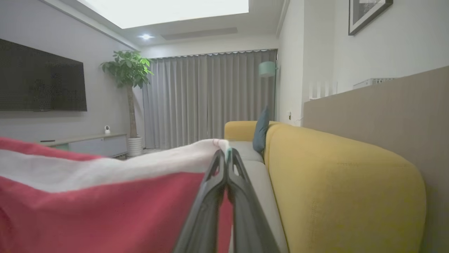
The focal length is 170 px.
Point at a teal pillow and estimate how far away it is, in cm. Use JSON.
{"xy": [259, 138], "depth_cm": 182.4}
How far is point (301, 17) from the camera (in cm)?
166.8
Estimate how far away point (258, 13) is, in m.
2.88
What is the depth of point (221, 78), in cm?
377.5
